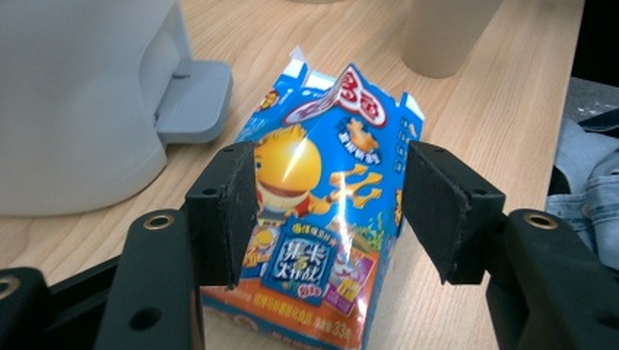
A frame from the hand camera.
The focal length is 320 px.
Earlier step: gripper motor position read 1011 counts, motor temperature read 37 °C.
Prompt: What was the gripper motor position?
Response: The gripper motor position was 1011 counts.

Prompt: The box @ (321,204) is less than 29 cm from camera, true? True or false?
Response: true

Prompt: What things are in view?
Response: A colourful snack package, a rounded grey object with a tab, a cup-like object, black gripper fingers, a wood-grain surface and some blue denim are in view.

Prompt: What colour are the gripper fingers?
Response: Black

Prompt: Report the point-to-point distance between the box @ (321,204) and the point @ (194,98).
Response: 11.8 cm

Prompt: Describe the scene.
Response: A bright snack package with a cartoon character lies on a light wood-grain surface, between two black gripper fingers. A rounded grey object with a protruding tab is on the left, and the base of a plain cup-like object is behind the package. Some blue denim is visible at the right edge.

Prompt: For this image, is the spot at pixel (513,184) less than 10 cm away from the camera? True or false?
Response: false

